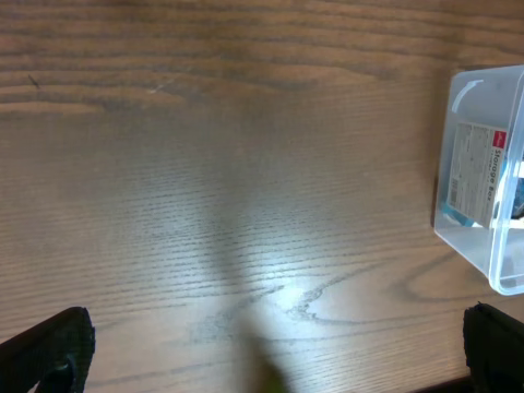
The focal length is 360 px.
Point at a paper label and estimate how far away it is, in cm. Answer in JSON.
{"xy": [480, 140], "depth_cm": 28.6}
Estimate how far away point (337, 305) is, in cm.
37.3
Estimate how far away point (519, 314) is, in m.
0.45
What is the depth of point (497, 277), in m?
0.28
